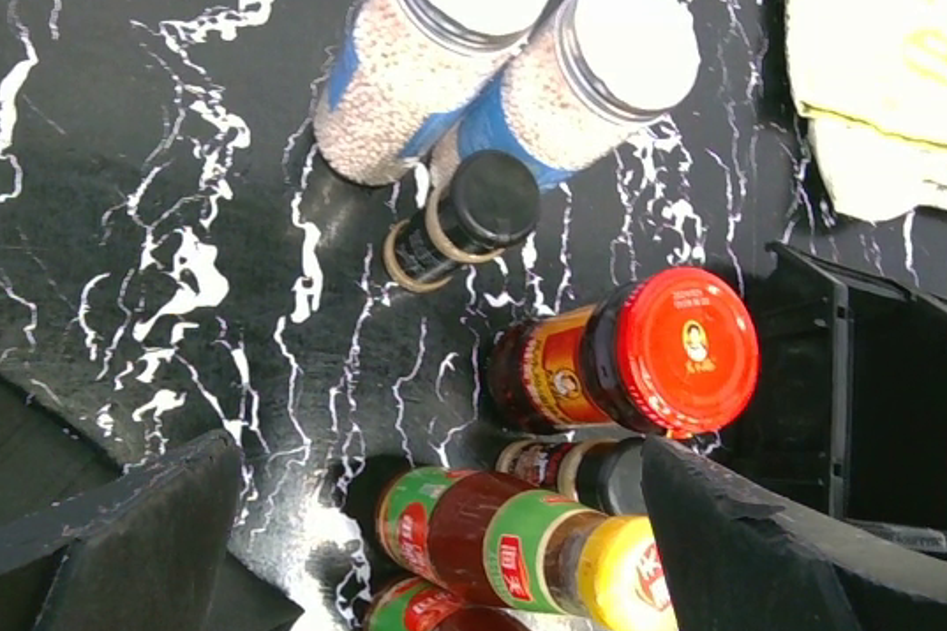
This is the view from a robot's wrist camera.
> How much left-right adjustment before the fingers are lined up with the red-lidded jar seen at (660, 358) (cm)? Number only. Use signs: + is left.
-8.0
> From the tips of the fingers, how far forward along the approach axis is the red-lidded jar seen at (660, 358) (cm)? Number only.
9.0
